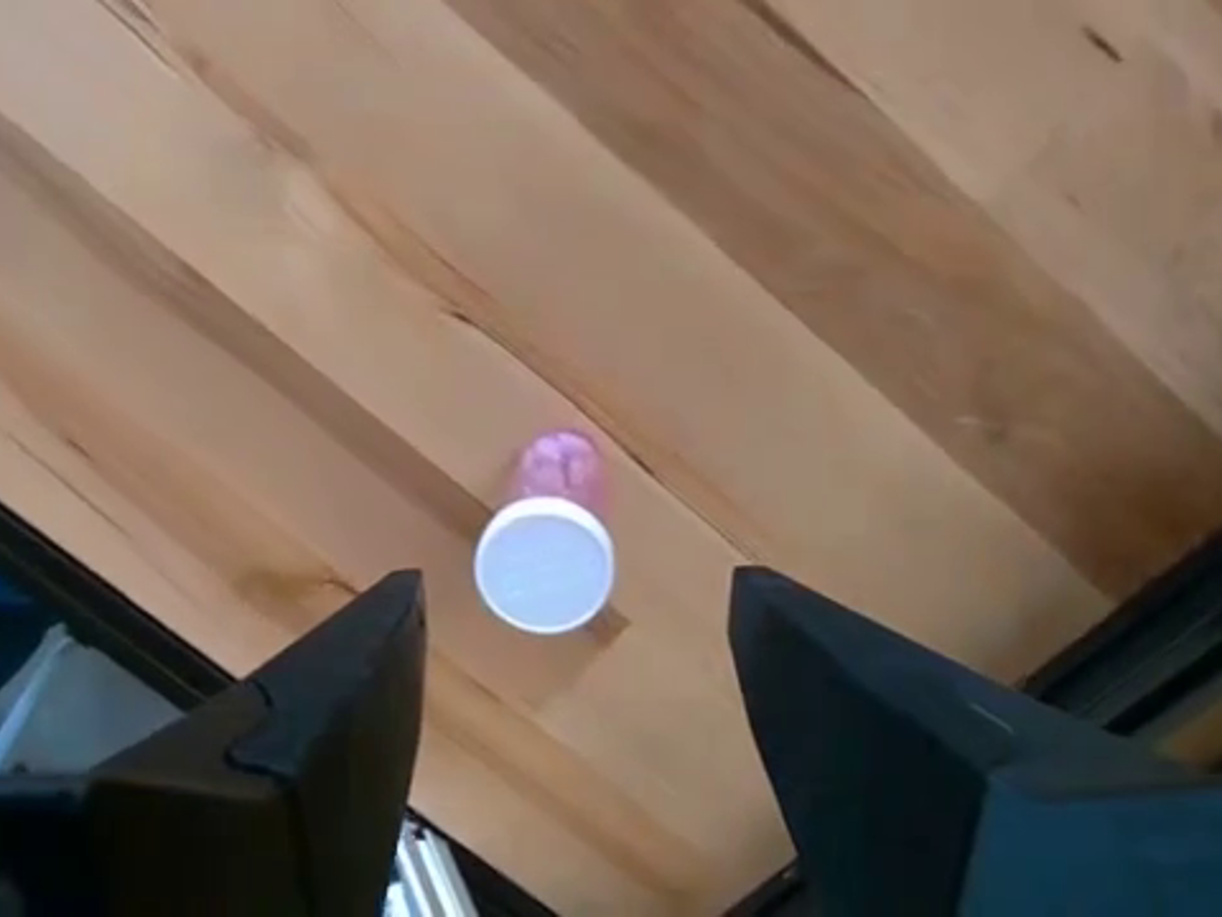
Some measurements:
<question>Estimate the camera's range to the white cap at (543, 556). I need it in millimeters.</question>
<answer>156mm</answer>
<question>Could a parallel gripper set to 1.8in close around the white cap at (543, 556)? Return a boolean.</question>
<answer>true</answer>
